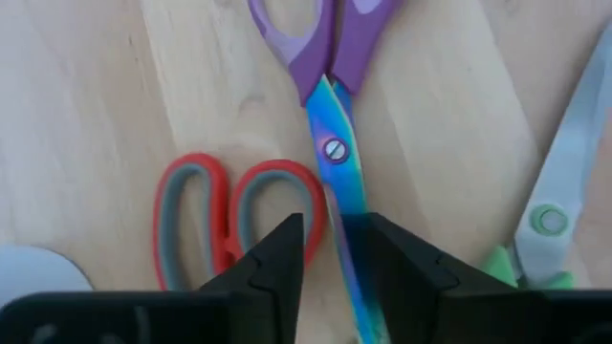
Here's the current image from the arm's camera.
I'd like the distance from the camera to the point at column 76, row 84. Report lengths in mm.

About 133 mm

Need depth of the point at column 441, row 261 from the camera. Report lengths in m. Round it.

About 0.07 m

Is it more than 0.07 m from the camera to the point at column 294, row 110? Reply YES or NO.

YES

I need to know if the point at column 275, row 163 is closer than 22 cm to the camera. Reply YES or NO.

YES

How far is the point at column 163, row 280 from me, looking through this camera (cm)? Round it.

About 12 cm

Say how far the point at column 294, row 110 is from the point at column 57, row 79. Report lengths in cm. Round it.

About 11 cm

